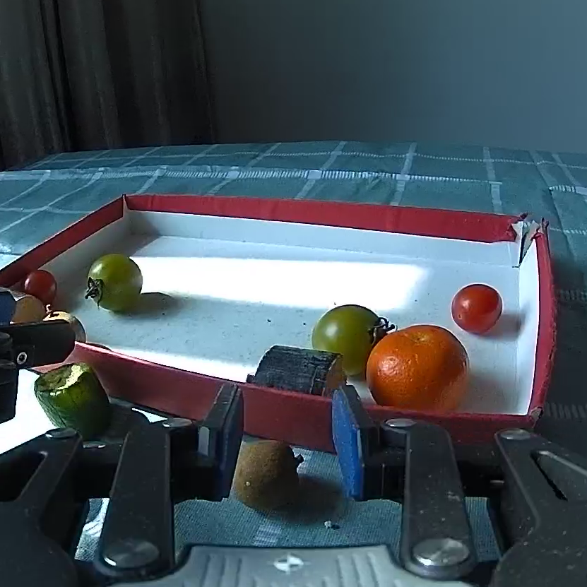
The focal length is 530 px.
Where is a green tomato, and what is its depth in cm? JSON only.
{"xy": [114, 277], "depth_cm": 30.4}
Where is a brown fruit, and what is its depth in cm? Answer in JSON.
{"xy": [266, 481], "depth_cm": 17.1}
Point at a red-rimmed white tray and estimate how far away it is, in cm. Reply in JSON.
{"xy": [239, 274], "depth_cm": 34.8}
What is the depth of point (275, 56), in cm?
125.4
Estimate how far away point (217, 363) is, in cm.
26.6
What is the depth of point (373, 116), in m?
1.190
